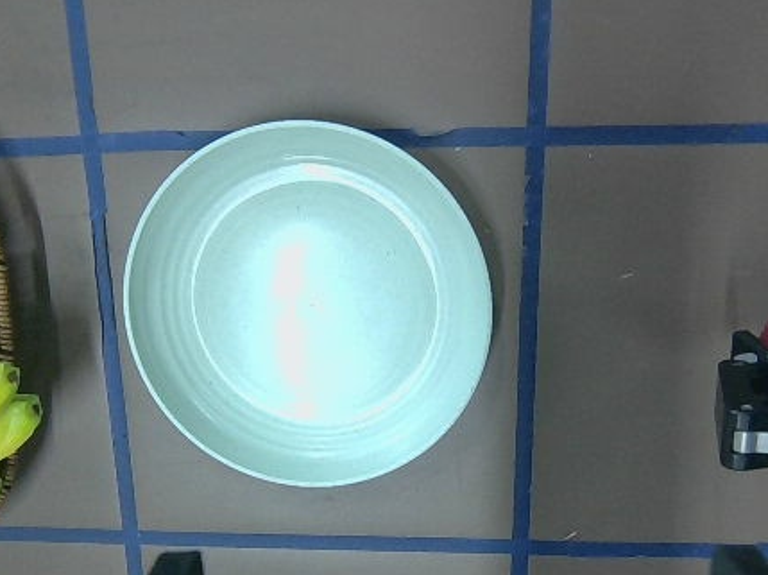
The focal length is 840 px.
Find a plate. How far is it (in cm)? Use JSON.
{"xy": [307, 300], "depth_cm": 46.1}
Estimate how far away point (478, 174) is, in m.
0.441
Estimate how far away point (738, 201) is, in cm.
43.6
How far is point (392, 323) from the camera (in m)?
0.461
